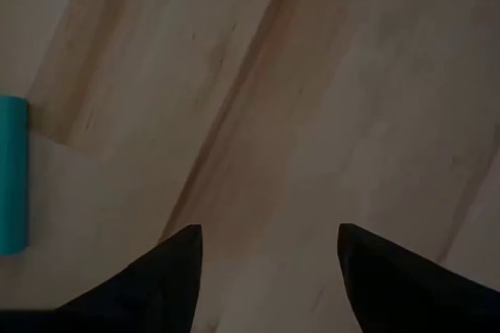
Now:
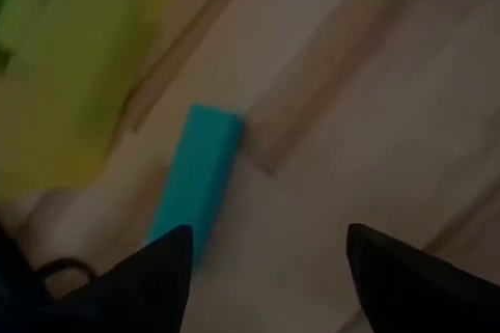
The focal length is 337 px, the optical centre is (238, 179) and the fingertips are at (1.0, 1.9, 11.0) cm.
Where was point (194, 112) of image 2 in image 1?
out of view
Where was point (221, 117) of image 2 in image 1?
out of view
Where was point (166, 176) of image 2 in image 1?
out of view
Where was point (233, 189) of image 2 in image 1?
[37, 165]
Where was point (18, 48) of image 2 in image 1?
out of view
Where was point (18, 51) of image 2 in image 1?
out of view
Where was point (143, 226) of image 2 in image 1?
out of view
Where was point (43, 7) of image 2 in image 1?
out of view
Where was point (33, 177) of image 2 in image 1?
out of view
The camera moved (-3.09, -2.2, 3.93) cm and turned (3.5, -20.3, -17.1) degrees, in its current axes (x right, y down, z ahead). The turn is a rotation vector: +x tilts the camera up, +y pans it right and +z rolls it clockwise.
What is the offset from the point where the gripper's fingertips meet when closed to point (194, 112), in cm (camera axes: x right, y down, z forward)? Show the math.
In image 1: out of view, so can't triangulate
Depth ≈ 15.2 cm
Right of the camera = (x - centre x) · depth / focal length = (194 - 238) · 15.2 / 337 = -2.0 cm
Down from the camera = (y - centre y) · depth / focal length = (112 - 179) · 15.2 / 337 = -3.0 cm
From the fingertips = (right, down, depth) - fingertips = (-2.0, -3.0, 15.2) - (1.0, 1.9, 11.0) = (-3.0, -4.9, 4.2) cm
Is that point where the fingertips would close? no
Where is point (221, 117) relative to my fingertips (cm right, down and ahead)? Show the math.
In image 1: out of view, so can't triangulate
Depth ≈ 14.9 cm
Right of the camera = (x - centre x) · depth / focal length = (221 - 238) · 14.9 / 337 = -0.8 cm
Down from the camera = (y - centre y) · depth / focal length = (117 - 179) · 14.9 / 337 = -2.7 cm
From the fingertips = (right, down, depth) - fingertips = (-0.8, -2.7, 14.9) - (1.0, 1.9, 11.0) = (-1.8, -4.6, 3.9) cm
Is that point where the fingertips would close? no
